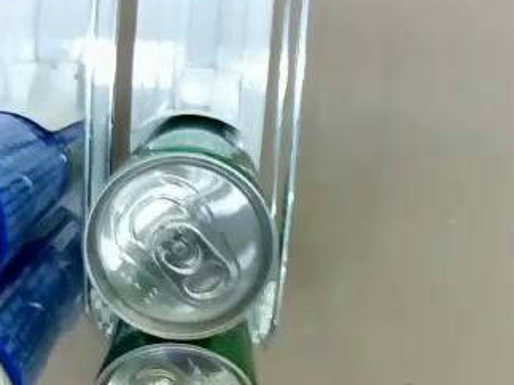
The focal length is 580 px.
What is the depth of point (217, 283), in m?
0.156
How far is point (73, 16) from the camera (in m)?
0.259
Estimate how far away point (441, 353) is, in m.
0.329
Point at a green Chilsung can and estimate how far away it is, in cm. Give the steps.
Location: (180, 242)
Edge pixels: (120, 170), (256, 299)
Size in pixels = √((256 − 120)² + (299 − 170)²) = 187 px
True size ≈ 5.0 cm
Depth = focal length × true size ÷ size in pixels = 580 × 5.0 ÷ 187 = 15.5 cm
